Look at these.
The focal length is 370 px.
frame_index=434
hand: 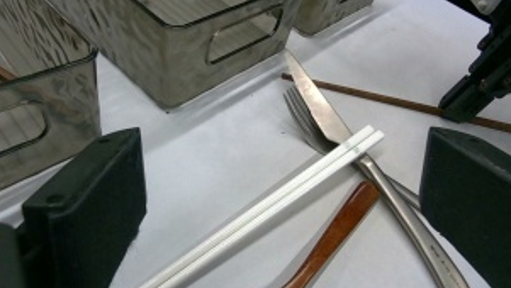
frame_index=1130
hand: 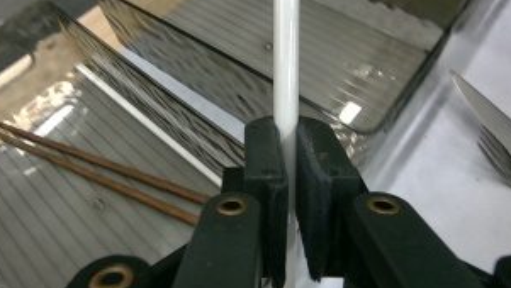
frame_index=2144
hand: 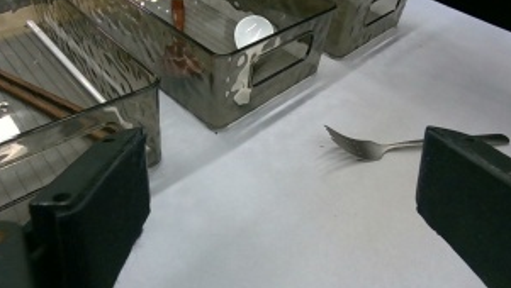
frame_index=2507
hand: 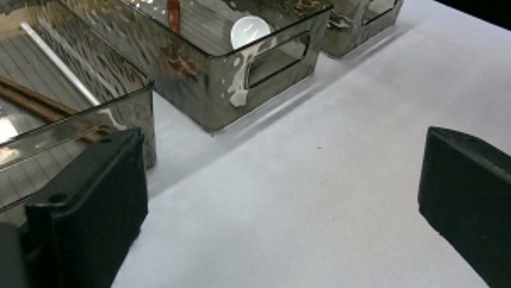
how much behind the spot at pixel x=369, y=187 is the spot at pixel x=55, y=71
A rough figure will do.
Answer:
5 cm
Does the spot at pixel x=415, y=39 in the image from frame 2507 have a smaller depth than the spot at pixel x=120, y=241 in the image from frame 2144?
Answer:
No
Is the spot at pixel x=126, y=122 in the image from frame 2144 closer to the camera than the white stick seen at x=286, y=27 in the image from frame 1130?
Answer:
No
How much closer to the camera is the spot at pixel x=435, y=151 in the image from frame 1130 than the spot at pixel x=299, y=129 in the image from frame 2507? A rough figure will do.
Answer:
5 cm
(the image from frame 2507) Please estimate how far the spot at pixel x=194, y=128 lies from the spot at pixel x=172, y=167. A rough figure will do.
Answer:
5 cm
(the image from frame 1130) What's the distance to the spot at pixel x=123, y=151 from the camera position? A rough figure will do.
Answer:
29 cm
